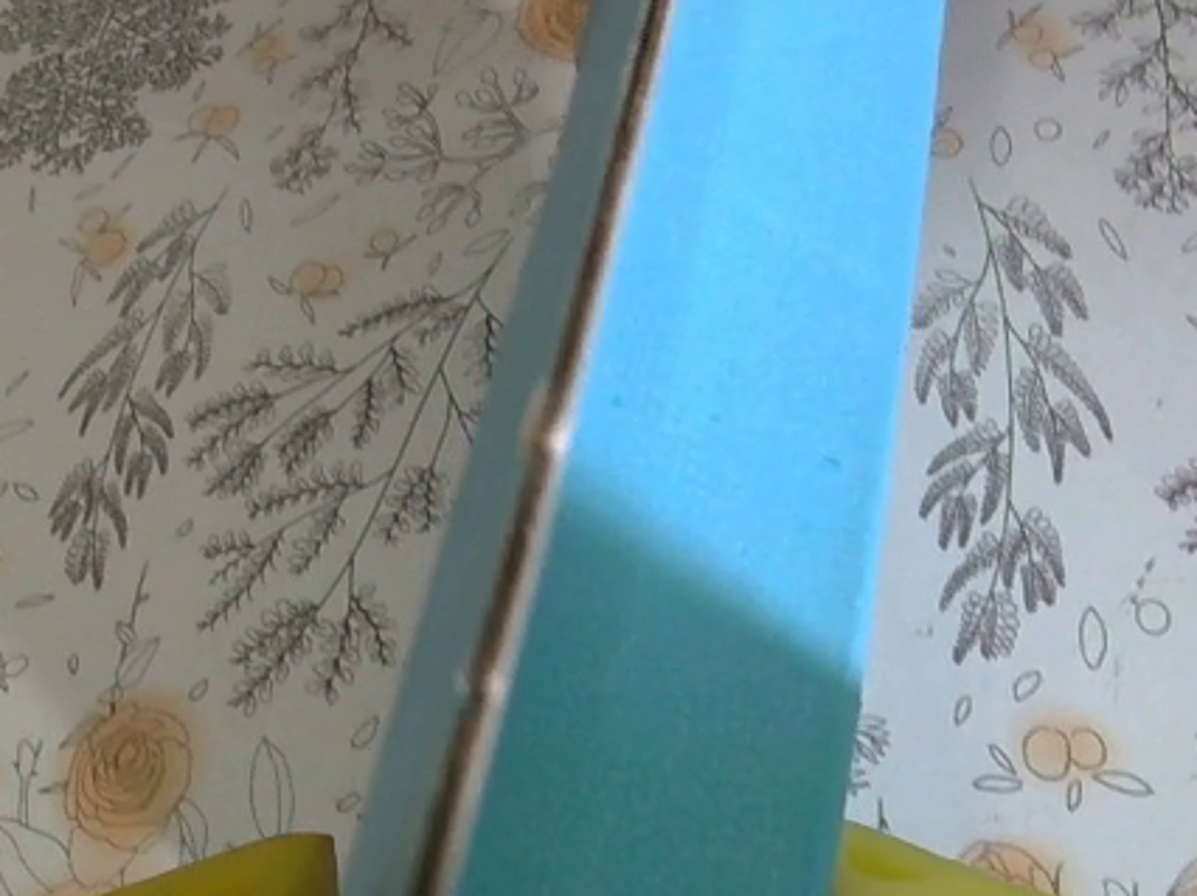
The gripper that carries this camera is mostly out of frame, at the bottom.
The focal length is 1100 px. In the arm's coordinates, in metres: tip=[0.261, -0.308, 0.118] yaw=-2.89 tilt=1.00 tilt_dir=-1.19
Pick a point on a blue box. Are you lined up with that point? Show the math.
Blue box: pixel (740, 506)
Spot straight below the gripper: (544, 879)
Offset right in the picture: about 0.020 m
Offset up in the picture: about 0.021 m
Picture right, in the arm's axes = (cos(yaw), sin(yaw)) = (cos(-2.89), sin(-2.89)) = (-0.969, -0.249)
Picture up, in the arm's axes = (-sin(yaw), cos(yaw)) = (0.249, -0.969)
Move = offset right * picture right + offset up * picture up = 0.020 * (-0.969, -0.249) + 0.021 * (0.249, -0.969) = (-0.014, -0.025) m
Goal = tip + move = (0.261, -0.308) + (-0.014, -0.025) = (0.247, -0.333) m
Length of the move = sqrt((-0.014)^2 + (-0.025)^2) = 0.029 m
Lined up (within 0.02 m)? 0.029 >= 0.02, so no
